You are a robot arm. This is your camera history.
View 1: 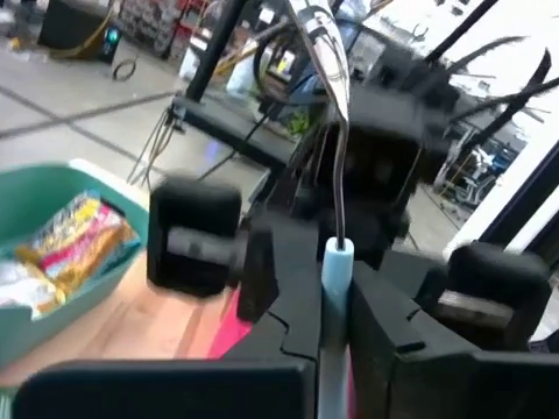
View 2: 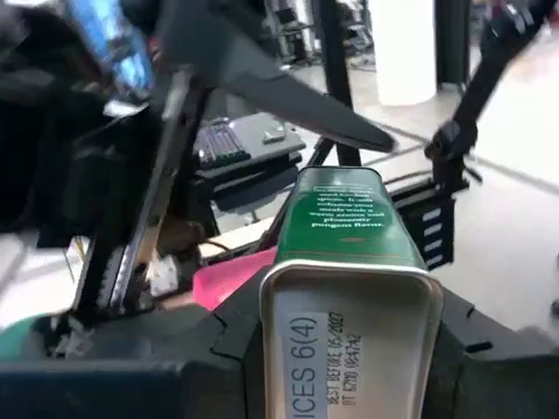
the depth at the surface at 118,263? Around 0.16 metres.
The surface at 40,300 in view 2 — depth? Approximately 2.51 metres.
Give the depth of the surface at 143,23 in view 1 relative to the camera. Its depth is about 5.09 metres.
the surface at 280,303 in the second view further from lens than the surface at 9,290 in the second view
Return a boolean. false
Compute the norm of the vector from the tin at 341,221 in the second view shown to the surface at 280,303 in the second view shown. About 0.02 metres apart.
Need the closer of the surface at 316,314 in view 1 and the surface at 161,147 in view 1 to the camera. The surface at 316,314 in view 1 is closer to the camera.
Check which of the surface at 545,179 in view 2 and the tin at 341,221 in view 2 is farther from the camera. It's the surface at 545,179 in view 2.
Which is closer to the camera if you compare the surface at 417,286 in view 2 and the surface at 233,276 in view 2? Going with the surface at 417,286 in view 2.
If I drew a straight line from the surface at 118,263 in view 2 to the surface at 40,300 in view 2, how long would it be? Just about 2.85 metres.
